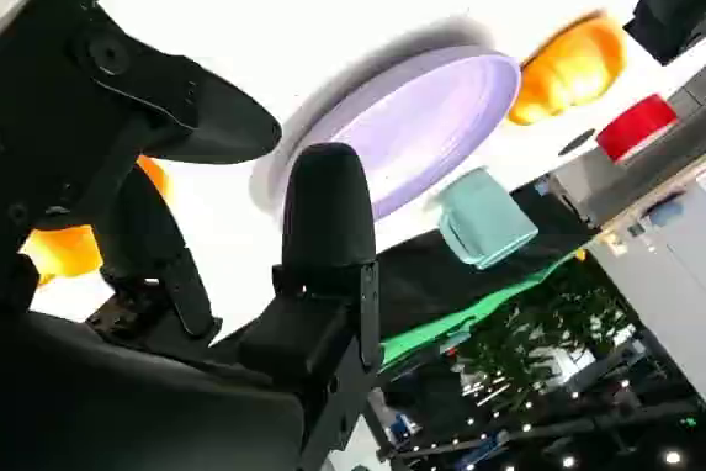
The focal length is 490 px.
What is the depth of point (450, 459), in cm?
491.1
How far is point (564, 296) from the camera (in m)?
3.776
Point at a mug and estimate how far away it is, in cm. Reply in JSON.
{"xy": [486, 220], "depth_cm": 53.3}
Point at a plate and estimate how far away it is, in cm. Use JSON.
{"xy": [423, 114], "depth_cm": 34.2}
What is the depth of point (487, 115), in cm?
36.7
